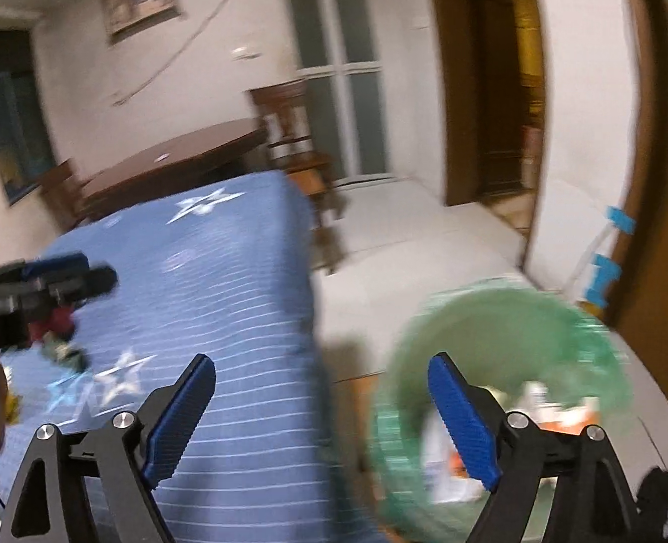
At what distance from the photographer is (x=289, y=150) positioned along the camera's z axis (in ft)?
7.12

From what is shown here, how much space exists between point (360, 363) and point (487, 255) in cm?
94.5

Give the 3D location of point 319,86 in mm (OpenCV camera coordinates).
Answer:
(-95, -1385, 2015)

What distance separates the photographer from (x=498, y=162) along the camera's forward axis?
199.0 centimetres

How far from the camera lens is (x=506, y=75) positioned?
160.2 centimetres

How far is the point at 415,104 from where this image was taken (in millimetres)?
2010

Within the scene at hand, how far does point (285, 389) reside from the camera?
0.20 metres

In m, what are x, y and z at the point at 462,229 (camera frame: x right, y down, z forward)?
(0.791, -0.259, 1.769)

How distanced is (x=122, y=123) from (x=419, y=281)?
2338 millimetres

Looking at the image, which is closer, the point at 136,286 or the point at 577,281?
the point at 136,286

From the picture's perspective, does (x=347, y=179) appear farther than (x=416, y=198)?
Yes

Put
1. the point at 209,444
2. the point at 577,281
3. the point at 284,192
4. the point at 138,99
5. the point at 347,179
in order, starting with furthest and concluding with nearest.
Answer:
1. the point at 347,179
2. the point at 138,99
3. the point at 577,281
4. the point at 284,192
5. the point at 209,444

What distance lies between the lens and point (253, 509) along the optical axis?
134 mm

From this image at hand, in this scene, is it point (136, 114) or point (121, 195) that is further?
point (136, 114)

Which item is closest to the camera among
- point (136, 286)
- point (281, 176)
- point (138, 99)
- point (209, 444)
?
point (209, 444)

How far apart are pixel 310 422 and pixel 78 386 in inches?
9.53

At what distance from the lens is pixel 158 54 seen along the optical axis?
1520 mm

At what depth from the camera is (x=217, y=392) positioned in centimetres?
20.7

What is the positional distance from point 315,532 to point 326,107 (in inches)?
95.99

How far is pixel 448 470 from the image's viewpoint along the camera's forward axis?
23.5 centimetres

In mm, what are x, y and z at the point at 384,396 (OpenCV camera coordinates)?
(37, 89, 205)

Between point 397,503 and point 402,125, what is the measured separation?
8.283 feet

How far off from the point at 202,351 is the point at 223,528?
0.15 m
